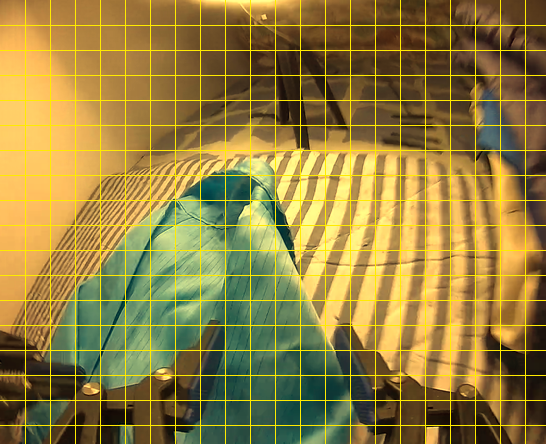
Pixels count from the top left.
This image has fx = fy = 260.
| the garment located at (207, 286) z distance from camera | 183 mm |
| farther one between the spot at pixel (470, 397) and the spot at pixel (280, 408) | The spot at pixel (280, 408) |
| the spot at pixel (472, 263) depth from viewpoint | 137 mm |
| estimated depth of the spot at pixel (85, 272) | 251 mm |
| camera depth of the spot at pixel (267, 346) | 118 mm |
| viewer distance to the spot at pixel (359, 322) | 139 mm |
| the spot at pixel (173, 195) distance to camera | 302 mm |
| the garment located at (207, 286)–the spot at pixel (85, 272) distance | 197 mm |
